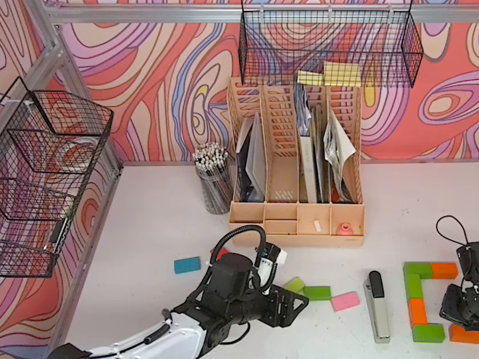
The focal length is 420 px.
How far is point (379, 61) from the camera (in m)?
1.03
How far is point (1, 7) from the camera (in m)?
0.80
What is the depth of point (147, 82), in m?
1.06
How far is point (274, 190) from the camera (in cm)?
116.6
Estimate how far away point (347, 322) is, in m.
0.92
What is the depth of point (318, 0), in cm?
92.2
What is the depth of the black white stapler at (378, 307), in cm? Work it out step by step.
Physical size ≈ 15.6 cm
Edge pixels: (373, 270), (384, 344)
Apparent size = √((384 − 373)² + (344 − 270)²) = 75 px
Distance = focal length × physical size ÷ apparent size = 420 × 15.6 ÷ 75 = 87.4 cm
